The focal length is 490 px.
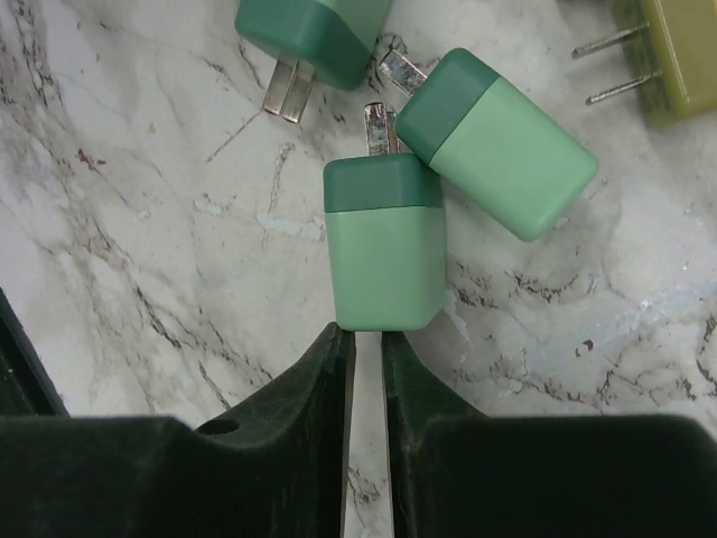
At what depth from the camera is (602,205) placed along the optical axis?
14.3cm

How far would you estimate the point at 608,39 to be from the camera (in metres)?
0.12

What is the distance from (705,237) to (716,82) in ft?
0.15

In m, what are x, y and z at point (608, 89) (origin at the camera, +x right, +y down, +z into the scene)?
(0.074, -0.053, 0.138)

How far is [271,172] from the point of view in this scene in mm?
176

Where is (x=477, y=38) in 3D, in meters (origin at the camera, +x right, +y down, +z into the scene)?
(0.037, -0.071, 0.148)

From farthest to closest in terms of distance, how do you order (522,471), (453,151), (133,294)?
(133,294) → (453,151) → (522,471)

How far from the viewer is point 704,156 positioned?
13.3 cm

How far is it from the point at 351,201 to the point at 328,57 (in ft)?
0.14

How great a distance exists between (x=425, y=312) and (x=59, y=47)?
184mm

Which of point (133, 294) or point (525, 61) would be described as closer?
point (525, 61)

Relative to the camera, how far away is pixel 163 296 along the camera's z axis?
198mm

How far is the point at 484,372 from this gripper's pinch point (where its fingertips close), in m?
0.04

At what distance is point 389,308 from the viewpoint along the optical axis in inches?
4.92

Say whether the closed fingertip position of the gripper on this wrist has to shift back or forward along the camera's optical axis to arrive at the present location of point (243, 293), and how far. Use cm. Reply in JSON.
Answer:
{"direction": "forward", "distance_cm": 3.6}

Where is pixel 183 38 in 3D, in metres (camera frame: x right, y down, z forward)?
(-0.064, -0.084, 0.181)

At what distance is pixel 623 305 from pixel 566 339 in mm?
20

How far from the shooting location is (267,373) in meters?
0.19

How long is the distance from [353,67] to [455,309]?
83 mm

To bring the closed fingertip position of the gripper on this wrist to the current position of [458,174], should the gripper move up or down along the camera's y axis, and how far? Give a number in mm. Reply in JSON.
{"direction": "up", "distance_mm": 43}

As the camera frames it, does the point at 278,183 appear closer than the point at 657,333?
No

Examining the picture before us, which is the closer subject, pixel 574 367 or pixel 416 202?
pixel 416 202

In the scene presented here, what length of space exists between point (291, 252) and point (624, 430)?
15.2 cm

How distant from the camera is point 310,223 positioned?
174 mm

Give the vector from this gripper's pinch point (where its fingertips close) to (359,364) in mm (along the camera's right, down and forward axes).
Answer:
(-2, 14, 22)

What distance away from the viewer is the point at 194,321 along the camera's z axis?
194 mm

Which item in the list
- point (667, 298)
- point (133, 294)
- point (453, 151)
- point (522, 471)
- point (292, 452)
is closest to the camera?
point (522, 471)
